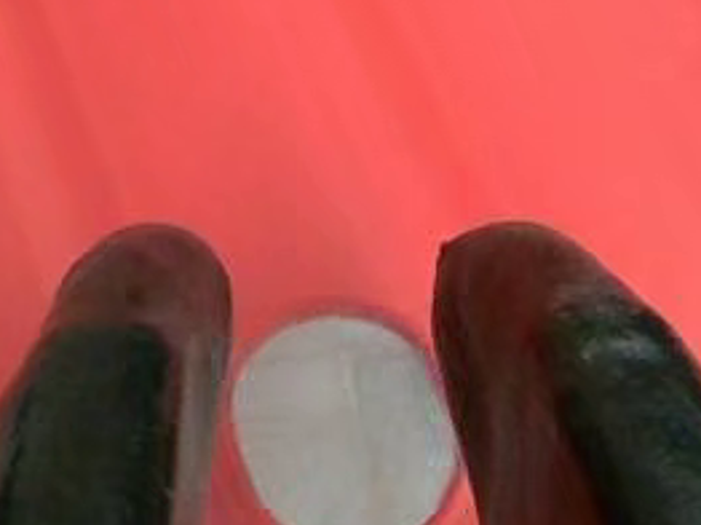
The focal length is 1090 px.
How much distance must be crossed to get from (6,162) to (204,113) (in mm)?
29

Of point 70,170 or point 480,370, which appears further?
point 70,170

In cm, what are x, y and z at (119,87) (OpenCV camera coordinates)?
(-3.4, -2.6, 15.3)

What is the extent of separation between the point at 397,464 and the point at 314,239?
0.103 feet

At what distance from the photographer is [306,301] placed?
14.3 centimetres

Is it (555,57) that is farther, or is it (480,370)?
(555,57)

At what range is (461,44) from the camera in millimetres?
155

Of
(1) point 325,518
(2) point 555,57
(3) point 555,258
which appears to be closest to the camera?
(3) point 555,258

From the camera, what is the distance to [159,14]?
157mm

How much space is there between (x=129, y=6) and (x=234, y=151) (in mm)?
30

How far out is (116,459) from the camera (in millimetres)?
63

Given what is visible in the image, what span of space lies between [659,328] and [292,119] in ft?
0.281

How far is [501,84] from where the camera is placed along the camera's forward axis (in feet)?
0.501

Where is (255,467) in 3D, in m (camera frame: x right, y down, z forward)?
(-0.012, 0.025, 0.135)

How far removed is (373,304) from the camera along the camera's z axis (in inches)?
5.61

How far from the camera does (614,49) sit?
0.508 feet

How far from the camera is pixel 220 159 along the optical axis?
14.9 centimetres

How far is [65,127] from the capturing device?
151 mm

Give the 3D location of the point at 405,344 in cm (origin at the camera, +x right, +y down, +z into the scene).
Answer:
(0.7, 1.0, 14.2)

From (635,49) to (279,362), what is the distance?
0.068 m

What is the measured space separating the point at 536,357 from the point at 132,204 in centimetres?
8.5

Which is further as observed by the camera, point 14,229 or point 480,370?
point 14,229

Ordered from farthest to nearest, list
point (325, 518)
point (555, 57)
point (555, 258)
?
point (555, 57) > point (325, 518) > point (555, 258)
